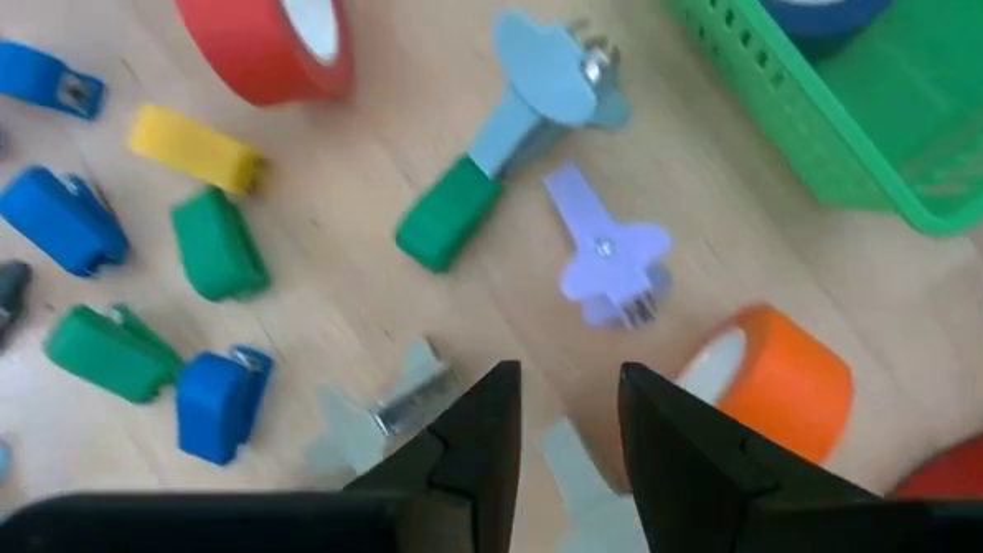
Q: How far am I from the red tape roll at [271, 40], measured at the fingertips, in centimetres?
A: I'd put it at 12.5 centimetres.
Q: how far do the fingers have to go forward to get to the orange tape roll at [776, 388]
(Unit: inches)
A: That'd be 0.6 inches.
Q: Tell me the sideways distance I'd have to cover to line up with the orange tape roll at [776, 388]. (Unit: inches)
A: It's 1.9 inches right.
